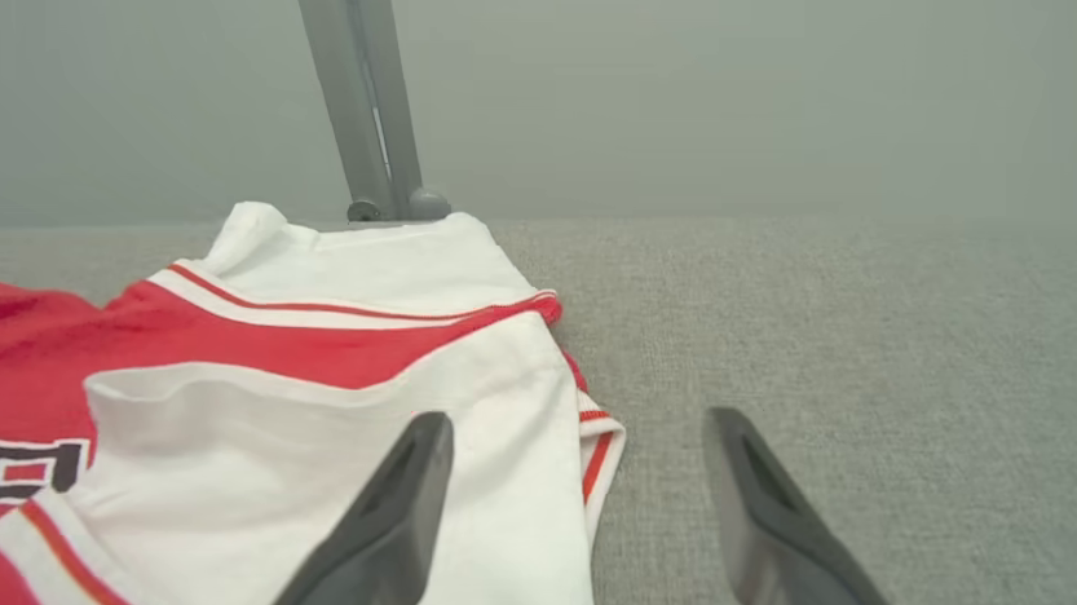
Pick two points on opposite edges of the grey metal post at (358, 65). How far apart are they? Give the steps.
True span ~ 7.1 cm
Edges: (316, 76), (399, 56)
Apparent span = sqrt((399 - 316)**2 + (76 - 56)**2) = 85 px
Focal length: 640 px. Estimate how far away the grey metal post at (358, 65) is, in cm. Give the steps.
Distance from the camera = focal length * true span / apparent span = 640 * 7.1 / 85 = 53.5 cm
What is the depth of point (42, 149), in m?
0.566
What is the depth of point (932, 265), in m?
0.270
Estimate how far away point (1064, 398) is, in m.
0.206
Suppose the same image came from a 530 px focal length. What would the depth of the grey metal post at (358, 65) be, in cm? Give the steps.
Distance from the camera = focal length * true span / apparent span = 530 * 7.1 / 85 = 44.3 cm
